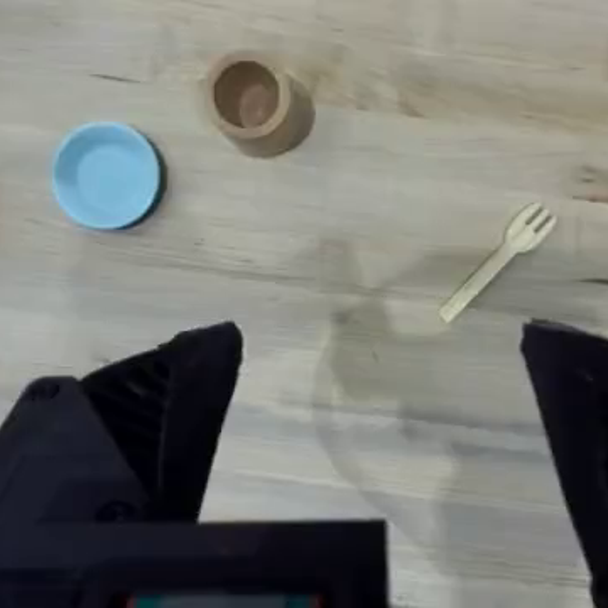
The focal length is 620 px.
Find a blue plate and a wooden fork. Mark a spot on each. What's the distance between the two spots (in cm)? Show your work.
Blue plate: at (105, 159), depth: about 45.7 cm
Wooden fork: at (532, 222), depth: about 45.7 cm
Difference across the image: about 31.9 cm
Depth difference = 45.7 - 45.7 = 0.0 cm
Total distance = sqrt(difference across the image^2 + depth difference^2) = sqrt(31.9^2 + 0.0^2) = 31.9 cm
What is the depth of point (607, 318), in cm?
46.3
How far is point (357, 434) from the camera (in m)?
0.464
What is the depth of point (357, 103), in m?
0.460
